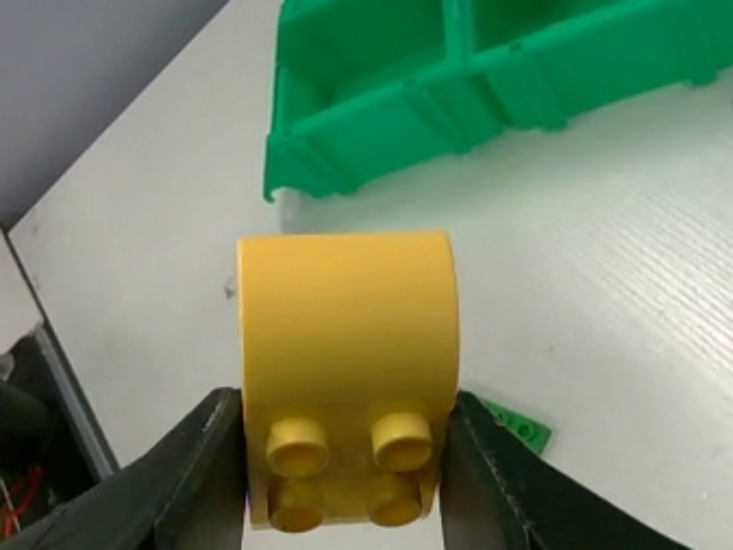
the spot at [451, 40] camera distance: 50.6 centimetres
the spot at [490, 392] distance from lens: 48.0 centimetres
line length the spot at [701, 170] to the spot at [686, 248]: 5.0 centimetres
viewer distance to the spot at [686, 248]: 46.5 centimetres
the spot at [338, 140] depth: 55.3 centimetres
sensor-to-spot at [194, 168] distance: 71.4 centimetres
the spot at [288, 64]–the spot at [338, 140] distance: 11.6 centimetres
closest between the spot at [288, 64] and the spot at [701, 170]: the spot at [701, 170]
